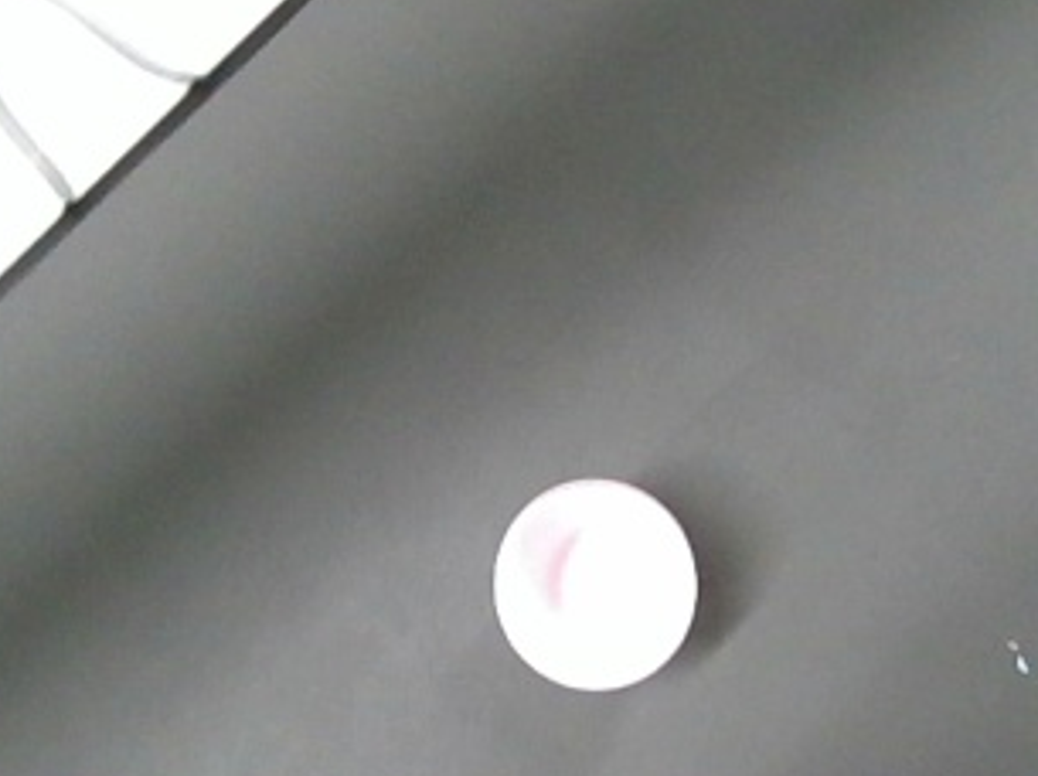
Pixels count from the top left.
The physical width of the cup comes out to 7.7 cm.
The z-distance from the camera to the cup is 53.5 cm.
